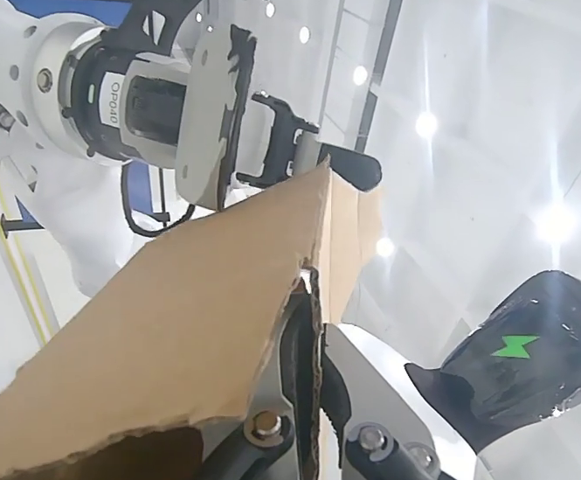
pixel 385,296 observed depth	578.8cm.
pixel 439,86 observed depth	500.8cm.
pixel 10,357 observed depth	276.0cm.
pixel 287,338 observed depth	10.9cm.
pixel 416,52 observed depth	524.6cm.
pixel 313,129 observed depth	25.7cm.
